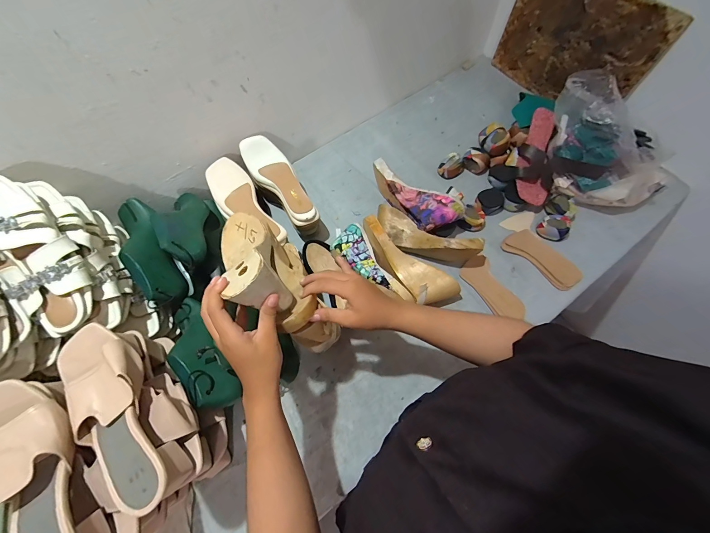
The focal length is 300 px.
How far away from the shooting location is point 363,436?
537 mm

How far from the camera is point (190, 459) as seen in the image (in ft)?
1.23

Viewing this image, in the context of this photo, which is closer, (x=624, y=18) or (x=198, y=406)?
(x=198, y=406)

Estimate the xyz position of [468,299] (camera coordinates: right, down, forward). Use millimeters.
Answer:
(240, 70, 635)

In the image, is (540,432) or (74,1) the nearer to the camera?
(540,432)

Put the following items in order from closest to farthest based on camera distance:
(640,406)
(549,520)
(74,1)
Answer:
(549,520), (640,406), (74,1)

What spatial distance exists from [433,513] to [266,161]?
2.178 feet

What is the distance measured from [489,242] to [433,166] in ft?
0.83

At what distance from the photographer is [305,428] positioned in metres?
0.55

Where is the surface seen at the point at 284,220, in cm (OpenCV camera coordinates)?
(-17.5, -11.4, 74.6)

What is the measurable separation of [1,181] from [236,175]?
344mm

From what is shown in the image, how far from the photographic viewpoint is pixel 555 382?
0.822 ft

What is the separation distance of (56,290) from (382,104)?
2.706 feet

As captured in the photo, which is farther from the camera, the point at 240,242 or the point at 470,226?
the point at 470,226

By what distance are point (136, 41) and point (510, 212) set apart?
0.76 m

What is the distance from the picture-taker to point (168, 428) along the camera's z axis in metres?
0.38

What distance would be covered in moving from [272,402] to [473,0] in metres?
1.12

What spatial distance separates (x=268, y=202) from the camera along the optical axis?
2.511 ft

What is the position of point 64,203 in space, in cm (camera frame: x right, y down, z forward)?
(-46.3, -10.0, 48.0)

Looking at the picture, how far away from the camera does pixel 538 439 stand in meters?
0.22

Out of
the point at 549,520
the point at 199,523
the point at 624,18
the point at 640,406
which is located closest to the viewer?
the point at 549,520

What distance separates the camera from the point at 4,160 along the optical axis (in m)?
0.46

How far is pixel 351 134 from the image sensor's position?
836 mm
